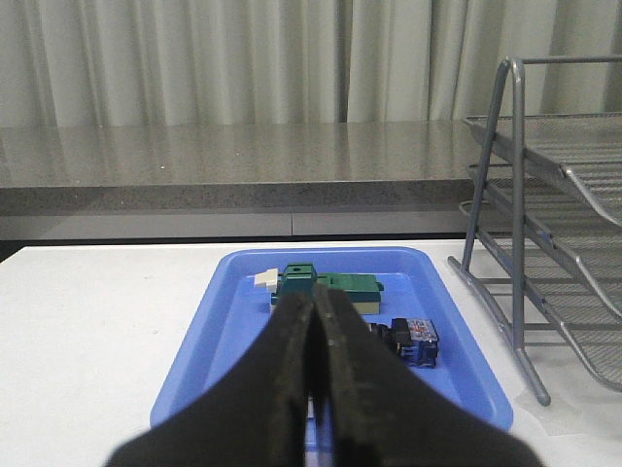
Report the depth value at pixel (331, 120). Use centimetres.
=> 126.8
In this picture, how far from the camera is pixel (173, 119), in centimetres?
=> 129.5
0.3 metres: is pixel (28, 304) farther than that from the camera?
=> yes
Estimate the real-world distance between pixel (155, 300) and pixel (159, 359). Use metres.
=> 0.124
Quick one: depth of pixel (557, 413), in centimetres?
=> 38.6
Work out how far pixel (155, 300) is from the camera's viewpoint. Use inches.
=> 22.8
